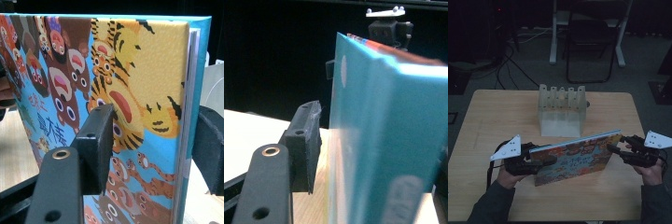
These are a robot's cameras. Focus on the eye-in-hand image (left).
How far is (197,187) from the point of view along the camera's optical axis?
1.008ft

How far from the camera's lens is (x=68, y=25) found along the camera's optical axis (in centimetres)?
10.1

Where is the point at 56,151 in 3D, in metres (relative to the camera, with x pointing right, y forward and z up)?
(-0.019, 0.071, -0.014)

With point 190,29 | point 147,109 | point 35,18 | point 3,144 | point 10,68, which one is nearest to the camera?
point 190,29

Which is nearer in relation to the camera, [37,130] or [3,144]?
[37,130]

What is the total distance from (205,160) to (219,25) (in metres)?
1.599

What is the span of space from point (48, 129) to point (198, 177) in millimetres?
249

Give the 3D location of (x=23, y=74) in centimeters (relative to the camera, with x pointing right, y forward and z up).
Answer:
(-8.9, 21.6, 3.9)

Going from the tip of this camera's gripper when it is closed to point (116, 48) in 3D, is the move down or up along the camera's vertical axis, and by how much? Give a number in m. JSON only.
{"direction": "up", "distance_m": 0.032}

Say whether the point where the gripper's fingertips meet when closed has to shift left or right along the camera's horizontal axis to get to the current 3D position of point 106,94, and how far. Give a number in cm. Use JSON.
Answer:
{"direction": "left", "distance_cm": 2.2}

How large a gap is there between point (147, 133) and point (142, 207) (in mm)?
59

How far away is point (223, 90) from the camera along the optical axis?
301 millimetres

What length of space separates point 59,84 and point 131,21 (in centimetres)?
9.9

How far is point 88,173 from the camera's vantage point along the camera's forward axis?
0.075 metres

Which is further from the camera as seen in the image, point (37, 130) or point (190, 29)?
point (37, 130)

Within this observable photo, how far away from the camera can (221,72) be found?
1.147 ft

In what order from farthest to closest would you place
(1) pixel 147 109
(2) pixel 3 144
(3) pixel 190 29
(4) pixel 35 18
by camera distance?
(2) pixel 3 144 → (4) pixel 35 18 → (1) pixel 147 109 → (3) pixel 190 29

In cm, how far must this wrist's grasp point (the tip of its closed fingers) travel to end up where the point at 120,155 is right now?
2.4

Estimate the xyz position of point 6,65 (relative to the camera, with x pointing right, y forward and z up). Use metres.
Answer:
(-0.125, 0.253, 0.055)

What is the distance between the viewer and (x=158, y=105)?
0.250 feet

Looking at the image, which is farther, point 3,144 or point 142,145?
point 3,144

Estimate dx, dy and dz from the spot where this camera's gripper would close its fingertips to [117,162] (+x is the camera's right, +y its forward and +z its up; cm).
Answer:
(-1.6, 1.3, -2.4)

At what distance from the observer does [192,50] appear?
6.3 centimetres

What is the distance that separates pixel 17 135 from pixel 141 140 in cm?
46.3

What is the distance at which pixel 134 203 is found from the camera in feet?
0.422

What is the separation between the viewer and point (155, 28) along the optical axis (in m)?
0.064

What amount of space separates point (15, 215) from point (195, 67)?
74 millimetres
